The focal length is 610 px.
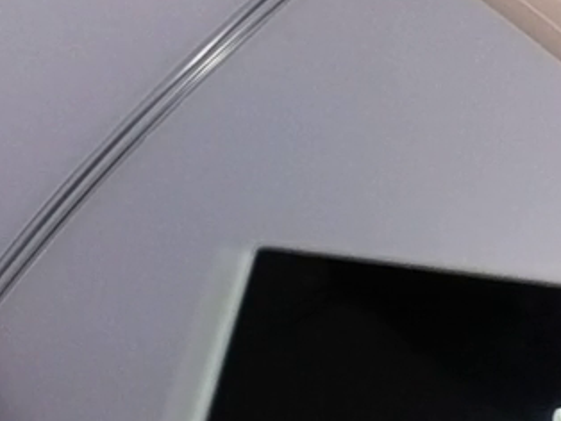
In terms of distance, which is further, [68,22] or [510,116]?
[510,116]

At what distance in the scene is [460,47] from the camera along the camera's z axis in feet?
2.672

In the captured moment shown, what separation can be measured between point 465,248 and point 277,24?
42.6cm

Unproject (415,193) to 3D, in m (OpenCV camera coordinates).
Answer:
(0.173, -0.023, 0.771)

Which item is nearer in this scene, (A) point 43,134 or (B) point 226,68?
(A) point 43,134

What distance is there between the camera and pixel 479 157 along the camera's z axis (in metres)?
0.767

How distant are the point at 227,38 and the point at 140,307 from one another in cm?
39.8

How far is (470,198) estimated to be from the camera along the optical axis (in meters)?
0.755

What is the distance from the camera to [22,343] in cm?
82.2

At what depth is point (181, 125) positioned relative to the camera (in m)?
0.861

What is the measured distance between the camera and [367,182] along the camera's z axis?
2.581ft

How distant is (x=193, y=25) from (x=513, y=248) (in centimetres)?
52.0

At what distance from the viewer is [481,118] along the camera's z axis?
781 millimetres

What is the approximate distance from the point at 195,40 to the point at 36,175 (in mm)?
287

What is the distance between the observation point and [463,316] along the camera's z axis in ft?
0.200

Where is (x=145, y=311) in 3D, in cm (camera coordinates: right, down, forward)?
(-18.2, 13.2, 79.8)

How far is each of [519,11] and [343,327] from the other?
101.33 inches

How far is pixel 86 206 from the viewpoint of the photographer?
85.7cm

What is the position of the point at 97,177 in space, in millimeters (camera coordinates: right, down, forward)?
(-262, -49, 850)

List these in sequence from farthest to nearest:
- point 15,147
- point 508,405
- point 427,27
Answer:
point 427,27 → point 15,147 → point 508,405

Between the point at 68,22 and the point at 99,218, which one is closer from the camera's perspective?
the point at 68,22

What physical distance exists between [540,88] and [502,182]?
0.504 ft

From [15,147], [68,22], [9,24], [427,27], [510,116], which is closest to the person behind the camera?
[9,24]
